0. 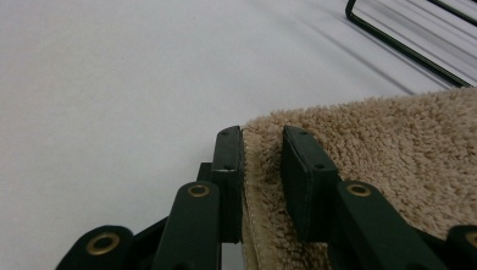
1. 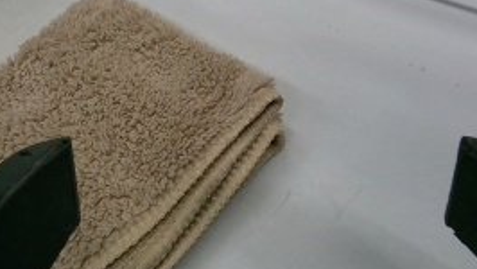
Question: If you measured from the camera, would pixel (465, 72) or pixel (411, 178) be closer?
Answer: pixel (411, 178)

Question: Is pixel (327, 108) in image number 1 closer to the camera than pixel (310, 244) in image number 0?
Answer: Nope.

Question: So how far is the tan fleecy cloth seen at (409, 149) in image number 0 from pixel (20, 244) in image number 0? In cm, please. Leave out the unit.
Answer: 15.1

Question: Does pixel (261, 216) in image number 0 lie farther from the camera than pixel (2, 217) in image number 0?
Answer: Nope.

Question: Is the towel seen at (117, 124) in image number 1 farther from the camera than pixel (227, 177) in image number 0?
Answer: Yep.

